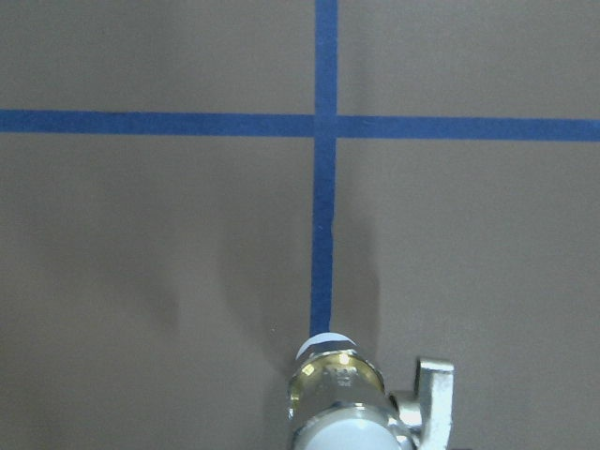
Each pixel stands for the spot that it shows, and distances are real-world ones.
Input: How far is the spot at pixel (88, 412) away from the spot at pixel (431, 234)?
Output: roughly 18.4 cm
Input: Straight-line distance, the spot at pixel (499, 171) to the spot at pixel (188, 286)?
Output: roughly 15.1 cm
Input: camera to the spot at pixel (188, 286) distance pls
Output: roughly 20.2 cm
Input: How far into the scene is the spot at pixel (86, 127), counting from the camera?
Output: roughly 19.2 cm
Input: What's the straight distance from the spot at pixel (113, 297) over to the spot at pixel (20, 358)?
Output: roughly 5.5 cm
Input: Say whether the spot at pixel (88, 412) is located less than 50 cm from the camera that shot this.
Output: yes
Input: Is the spot at pixel (113, 297) more than 40 cm from where the picture was taken?
Output: no
Input: Along the viewing direction, how far away is the spot at pixel (499, 171)?
Output: roughly 19.7 cm
